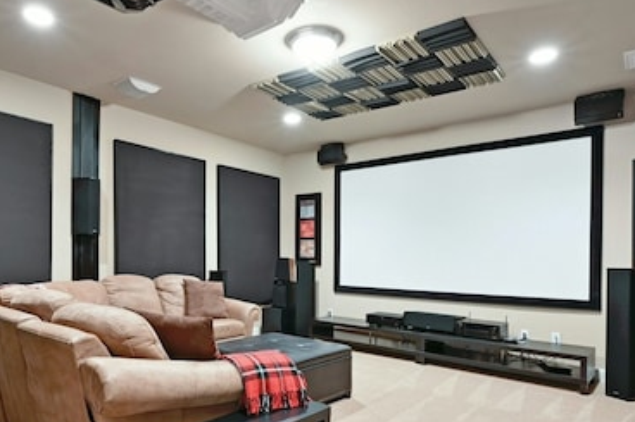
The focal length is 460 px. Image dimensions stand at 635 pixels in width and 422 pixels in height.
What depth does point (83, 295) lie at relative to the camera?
12.3 feet

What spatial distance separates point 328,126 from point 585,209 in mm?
2658

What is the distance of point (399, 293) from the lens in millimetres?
5630

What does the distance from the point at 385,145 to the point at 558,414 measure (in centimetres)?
348

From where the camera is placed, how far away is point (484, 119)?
527 cm

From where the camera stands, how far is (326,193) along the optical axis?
640 cm

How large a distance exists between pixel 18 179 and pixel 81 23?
159 centimetres

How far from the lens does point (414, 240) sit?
5.58 m

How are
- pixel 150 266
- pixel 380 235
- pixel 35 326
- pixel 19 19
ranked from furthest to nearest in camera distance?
pixel 380 235 > pixel 150 266 > pixel 19 19 > pixel 35 326

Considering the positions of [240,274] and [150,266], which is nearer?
[150,266]

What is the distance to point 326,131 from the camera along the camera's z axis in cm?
569

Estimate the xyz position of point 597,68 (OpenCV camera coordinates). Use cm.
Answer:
(212, -107, 401)

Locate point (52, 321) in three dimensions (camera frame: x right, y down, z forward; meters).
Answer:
(-1.22, 0.51, 1.95)

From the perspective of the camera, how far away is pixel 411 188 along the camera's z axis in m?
5.65

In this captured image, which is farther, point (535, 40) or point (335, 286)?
point (335, 286)

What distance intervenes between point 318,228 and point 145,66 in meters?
3.40

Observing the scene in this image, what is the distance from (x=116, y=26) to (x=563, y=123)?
13.4 ft

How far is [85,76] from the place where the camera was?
3.80 m

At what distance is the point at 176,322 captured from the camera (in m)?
1.91

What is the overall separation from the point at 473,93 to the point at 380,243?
2.08m

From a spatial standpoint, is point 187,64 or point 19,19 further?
point 187,64

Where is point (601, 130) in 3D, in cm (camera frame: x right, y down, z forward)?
(252, -70, 464)

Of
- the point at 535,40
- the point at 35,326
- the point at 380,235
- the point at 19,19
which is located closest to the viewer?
the point at 35,326
